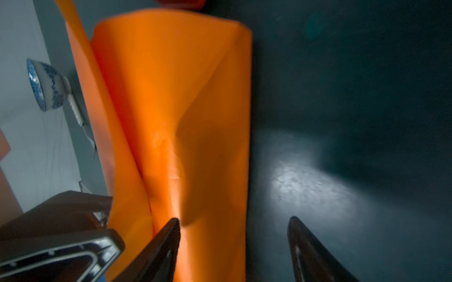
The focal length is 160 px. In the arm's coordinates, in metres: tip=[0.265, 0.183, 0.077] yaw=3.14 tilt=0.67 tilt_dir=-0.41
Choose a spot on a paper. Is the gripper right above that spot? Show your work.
Paper: pixel (171, 97)
Going straight down, the gripper lands at: (272, 180)
Gap right in the image: about -0.032 m
Gap up in the image: about 0.070 m
Image right, in the arm's axes = (cos(yaw), sin(yaw)) = (cos(3.14), sin(3.14)) = (-1.000, 0.002)
Image up, in the arm's axes = (-sin(yaw), cos(yaw)) = (-0.002, -1.000)
Move = gap right * image right + gap up * image up = -0.032 * (-1.000, 0.002) + 0.070 * (-0.002, -1.000) = (0.032, -0.070) m
Target = tip + move = (0.265, 0.183) + (0.032, -0.070) = (0.297, 0.113) m
Distance to move = sqrt(0.032^2 + (-0.070)^2) = 0.077 m
Lined up (within 0.02 m)? 0.077 >= 0.02, so no
